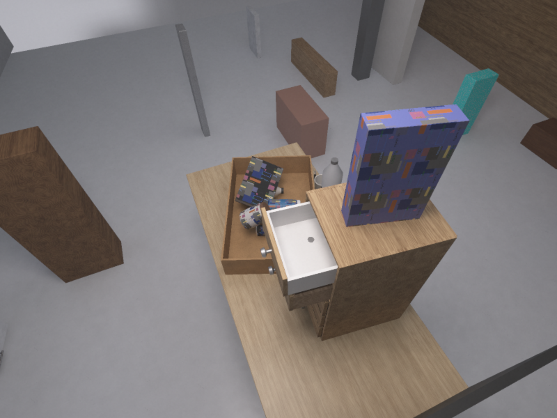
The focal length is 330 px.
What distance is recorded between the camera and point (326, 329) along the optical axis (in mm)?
1112

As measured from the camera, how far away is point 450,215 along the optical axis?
2474mm

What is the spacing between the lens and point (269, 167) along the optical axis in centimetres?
159.1

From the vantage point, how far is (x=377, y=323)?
1218mm

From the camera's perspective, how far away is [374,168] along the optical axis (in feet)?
2.27

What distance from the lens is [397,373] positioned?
1.13 metres

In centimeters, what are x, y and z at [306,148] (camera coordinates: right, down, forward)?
(23.5, -51.5, 279.1)

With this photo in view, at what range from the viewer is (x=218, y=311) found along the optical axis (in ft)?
6.71

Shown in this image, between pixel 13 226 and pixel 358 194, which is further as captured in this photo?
pixel 13 226

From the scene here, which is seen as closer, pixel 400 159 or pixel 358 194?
pixel 400 159

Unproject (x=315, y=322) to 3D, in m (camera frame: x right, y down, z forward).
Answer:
(0.132, 0.409, 1.179)

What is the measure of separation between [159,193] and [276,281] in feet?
5.60

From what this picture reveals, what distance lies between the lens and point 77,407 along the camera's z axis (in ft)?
5.69

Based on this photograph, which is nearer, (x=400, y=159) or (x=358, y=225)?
(x=400, y=159)

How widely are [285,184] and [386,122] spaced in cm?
108.5

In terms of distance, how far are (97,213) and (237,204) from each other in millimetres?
1048

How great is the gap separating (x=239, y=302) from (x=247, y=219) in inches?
13.33
